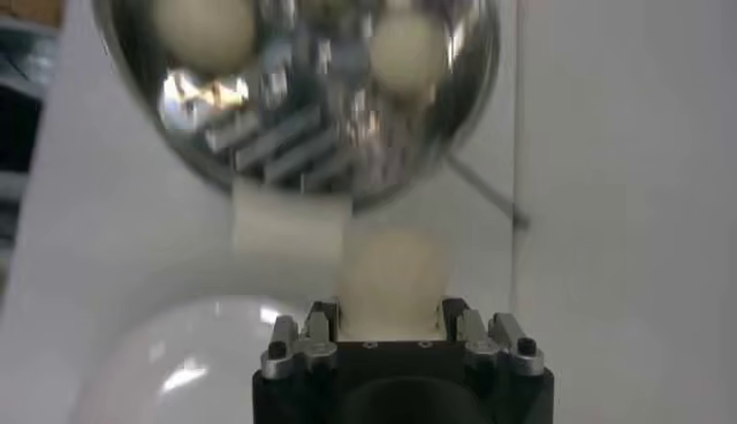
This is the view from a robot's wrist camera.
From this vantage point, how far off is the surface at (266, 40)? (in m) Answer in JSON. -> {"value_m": 0.337}
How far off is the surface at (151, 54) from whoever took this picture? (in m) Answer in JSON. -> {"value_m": 0.308}
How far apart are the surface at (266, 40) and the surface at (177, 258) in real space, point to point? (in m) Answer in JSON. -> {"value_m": 0.258}
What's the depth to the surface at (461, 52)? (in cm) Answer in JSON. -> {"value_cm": 33.8}
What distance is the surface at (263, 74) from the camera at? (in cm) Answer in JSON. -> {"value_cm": 33.3}
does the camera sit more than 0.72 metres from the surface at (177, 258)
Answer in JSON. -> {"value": false}
